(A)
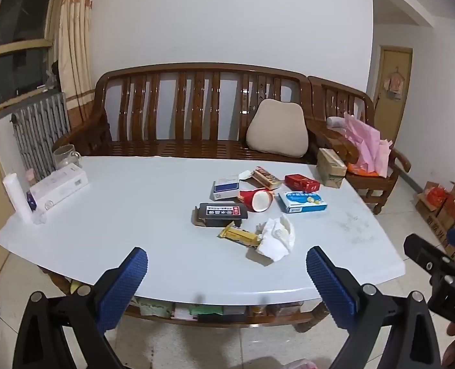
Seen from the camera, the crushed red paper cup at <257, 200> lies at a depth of four hundred twenty-four millimetres.
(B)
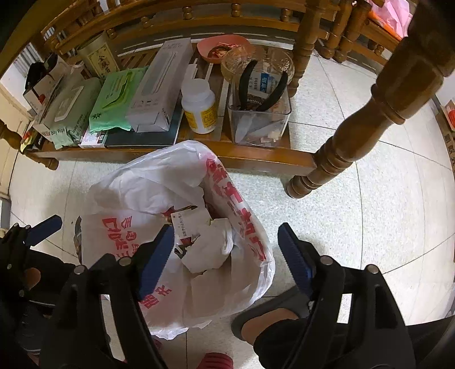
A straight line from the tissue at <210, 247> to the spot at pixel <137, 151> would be two hundred fourteen millimetres long.
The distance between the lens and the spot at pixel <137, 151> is two hundred seventy-one millimetres.
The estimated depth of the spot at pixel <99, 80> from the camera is two hundred seventy-seven millimetres.
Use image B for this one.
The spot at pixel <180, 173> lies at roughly two hundred forty-four millimetres from the camera.
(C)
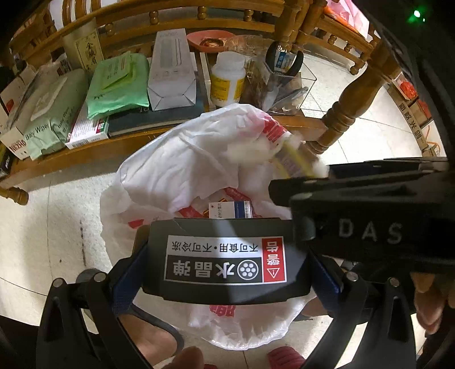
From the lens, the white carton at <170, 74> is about one hundred eighty-three millimetres away.
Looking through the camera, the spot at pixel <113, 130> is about two hundred two millimetres away.
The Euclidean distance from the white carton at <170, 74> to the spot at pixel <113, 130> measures one hundred twelve millimetres.
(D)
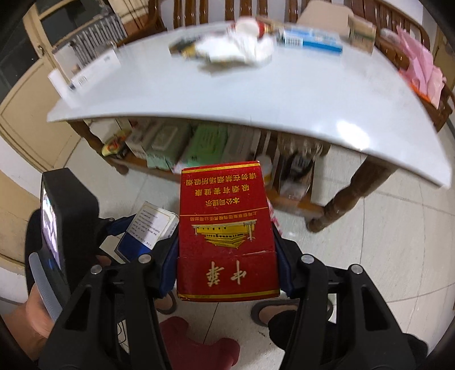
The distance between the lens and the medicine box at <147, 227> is one hundred eighty-five millimetres.
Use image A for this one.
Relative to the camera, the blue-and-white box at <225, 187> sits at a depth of four hundred fifty-nine millimetres.
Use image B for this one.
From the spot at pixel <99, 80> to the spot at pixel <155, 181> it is three hundred sixteen millimetres.
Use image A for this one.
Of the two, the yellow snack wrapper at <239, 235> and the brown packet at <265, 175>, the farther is the brown packet.
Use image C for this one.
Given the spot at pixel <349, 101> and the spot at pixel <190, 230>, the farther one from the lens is the spot at pixel <349, 101>.
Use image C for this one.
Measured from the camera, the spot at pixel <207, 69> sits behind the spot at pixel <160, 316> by one hundred eighty-three millimetres.
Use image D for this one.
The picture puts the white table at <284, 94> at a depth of one hundred fifty-four millimetres.
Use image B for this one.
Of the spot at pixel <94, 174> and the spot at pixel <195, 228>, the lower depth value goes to the spot at pixel <195, 228>.
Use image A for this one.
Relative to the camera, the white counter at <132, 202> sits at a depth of four hundred thirty-seven millimetres.
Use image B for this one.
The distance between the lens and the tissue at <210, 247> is three hundred millimetres.
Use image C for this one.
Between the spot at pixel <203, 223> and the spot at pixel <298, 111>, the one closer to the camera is the spot at pixel <203, 223>.
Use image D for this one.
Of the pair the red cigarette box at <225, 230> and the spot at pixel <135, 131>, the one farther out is the spot at pixel <135, 131>.
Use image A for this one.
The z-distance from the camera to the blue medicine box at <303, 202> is four hundred forty-one millimetres.
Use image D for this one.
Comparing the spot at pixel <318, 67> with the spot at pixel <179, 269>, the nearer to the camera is the spot at pixel <179, 269>.
